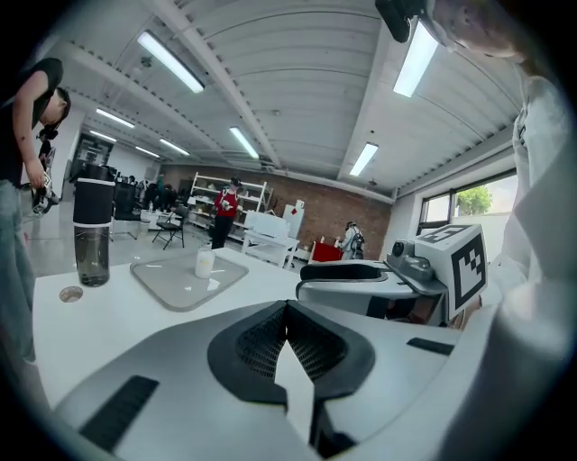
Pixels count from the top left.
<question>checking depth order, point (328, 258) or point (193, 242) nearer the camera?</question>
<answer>point (193, 242)</answer>
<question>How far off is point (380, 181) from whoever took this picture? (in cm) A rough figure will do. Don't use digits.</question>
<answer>three hundred thirty-seven centimetres</answer>
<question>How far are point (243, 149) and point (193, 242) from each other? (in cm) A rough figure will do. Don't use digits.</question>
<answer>three hundred eleven centimetres</answer>
